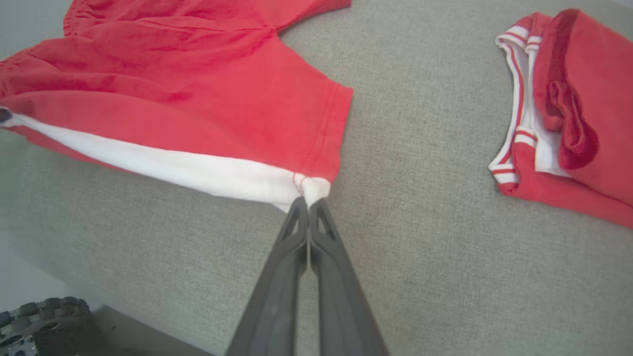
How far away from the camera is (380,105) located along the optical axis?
21.2 centimetres

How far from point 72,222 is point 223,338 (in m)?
0.17

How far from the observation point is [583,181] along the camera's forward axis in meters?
0.16

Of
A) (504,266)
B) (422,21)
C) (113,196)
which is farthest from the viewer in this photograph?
(422,21)

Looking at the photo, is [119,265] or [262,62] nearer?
[119,265]

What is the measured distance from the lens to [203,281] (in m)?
0.18

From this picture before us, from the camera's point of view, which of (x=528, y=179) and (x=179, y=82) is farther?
(x=179, y=82)

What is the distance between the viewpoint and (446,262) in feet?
0.57

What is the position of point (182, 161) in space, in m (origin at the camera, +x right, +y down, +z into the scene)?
(-0.099, -0.026, 0.176)

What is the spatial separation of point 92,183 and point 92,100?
72mm

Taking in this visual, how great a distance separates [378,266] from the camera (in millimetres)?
176

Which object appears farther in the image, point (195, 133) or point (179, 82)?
point (179, 82)

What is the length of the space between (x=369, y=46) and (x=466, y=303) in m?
0.24

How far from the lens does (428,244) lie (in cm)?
17.8

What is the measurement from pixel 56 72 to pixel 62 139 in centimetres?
7.3

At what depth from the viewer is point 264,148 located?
19.7cm

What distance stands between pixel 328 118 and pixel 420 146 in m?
0.08

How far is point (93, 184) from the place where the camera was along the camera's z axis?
0.690 feet

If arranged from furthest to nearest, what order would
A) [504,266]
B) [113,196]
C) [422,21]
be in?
[422,21] → [113,196] → [504,266]

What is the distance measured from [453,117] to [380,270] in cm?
14.3

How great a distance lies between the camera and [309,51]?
237 millimetres

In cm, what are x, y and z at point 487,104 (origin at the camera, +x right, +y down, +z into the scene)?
(14.8, -8.1, 20.8)

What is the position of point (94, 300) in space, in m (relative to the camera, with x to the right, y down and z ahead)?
(-0.177, 0.082, 0.184)
